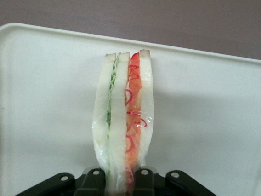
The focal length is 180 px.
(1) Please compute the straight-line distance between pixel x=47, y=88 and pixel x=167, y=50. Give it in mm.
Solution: 158 mm
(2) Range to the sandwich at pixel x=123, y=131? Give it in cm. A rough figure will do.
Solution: It's about 13 cm away.
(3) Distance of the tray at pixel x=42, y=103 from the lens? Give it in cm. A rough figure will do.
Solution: Roughly 23 cm from the viewpoint.
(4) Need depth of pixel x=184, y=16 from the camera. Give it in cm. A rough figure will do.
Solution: I'd say 21 cm.
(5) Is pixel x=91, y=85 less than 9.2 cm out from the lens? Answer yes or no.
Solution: No
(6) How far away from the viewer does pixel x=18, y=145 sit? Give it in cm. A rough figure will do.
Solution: About 24 cm.
